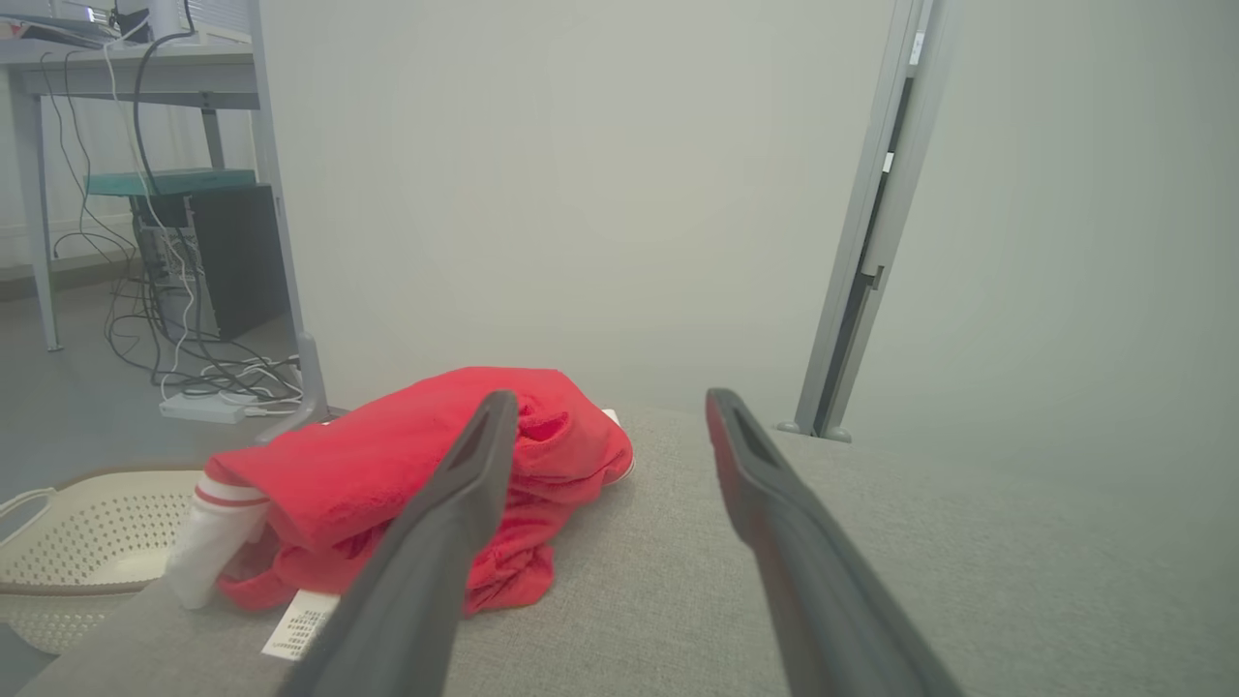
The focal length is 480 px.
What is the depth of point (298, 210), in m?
0.858
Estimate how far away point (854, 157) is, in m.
0.626
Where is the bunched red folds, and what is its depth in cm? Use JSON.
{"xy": [523, 571], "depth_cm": 26.3}
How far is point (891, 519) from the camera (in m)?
0.349
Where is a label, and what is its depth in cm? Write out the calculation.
Position in the image: (301, 623)
Edges: (280, 657), (320, 593)
Size in pixels = sqrt((320 - 280)^2 + (657 - 593)^2) = 75 px
Real size: about 3.3 cm
Depth = focal length * real size / size in pixels = 480 * 3.3 / 75 = 21.1 cm
